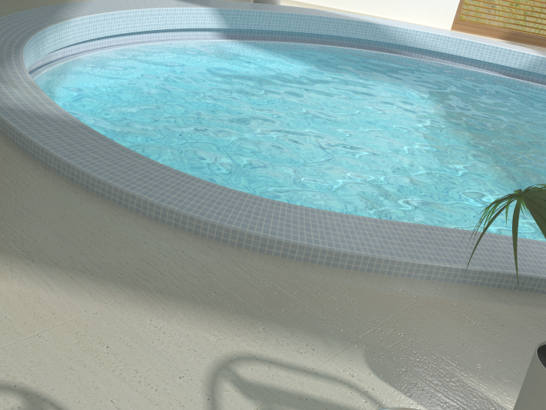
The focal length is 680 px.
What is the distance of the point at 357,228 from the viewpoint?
2.97m

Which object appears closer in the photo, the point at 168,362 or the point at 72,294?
the point at 168,362

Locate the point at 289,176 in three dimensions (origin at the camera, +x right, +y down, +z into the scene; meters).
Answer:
(0.10, -0.18, 4.18)

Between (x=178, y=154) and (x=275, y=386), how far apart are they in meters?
2.30

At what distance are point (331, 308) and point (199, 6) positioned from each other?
4809mm

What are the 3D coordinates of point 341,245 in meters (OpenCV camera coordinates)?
(0.28, 0.16, 2.80)

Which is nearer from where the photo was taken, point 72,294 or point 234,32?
point 72,294

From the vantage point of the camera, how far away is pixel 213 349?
2.17m

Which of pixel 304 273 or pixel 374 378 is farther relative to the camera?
pixel 304 273

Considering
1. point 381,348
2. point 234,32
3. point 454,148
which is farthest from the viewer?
point 234,32

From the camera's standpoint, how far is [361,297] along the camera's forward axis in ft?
8.63

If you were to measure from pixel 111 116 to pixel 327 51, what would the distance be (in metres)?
3.66

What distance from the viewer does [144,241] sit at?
266 centimetres

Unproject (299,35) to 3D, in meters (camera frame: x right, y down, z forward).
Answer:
(0.30, -1.91, 7.62)

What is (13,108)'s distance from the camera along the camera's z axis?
3360 mm

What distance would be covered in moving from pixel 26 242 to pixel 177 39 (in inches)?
177

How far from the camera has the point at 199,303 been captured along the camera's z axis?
2.37 m

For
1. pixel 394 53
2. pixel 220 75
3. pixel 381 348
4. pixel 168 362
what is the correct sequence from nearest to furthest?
pixel 168 362 < pixel 381 348 < pixel 220 75 < pixel 394 53

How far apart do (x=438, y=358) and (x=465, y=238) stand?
866 millimetres

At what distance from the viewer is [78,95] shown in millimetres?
4678

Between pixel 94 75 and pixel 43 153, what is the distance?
7.44ft

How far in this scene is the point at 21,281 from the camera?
2.27 metres

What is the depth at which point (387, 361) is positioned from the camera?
2310mm
